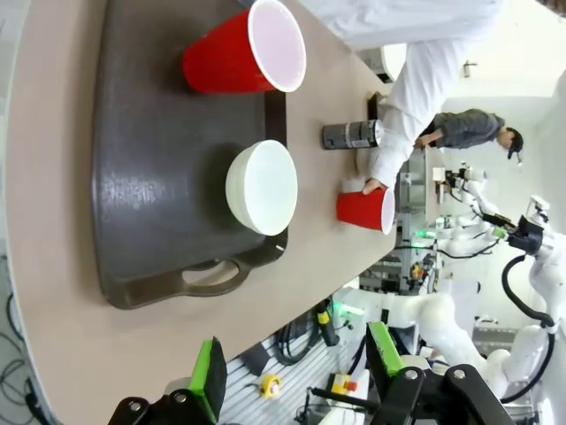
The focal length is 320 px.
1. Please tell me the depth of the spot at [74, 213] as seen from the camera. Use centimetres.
Its depth is about 22.8 cm.
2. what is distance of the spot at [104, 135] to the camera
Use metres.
I'd say 0.247 m.
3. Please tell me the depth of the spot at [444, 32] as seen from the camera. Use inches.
21.9 in.
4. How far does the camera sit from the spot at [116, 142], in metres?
Roughly 0.258 m.
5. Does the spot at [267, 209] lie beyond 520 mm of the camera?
no
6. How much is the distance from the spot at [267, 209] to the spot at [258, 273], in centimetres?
Best guess: 12.5 cm.
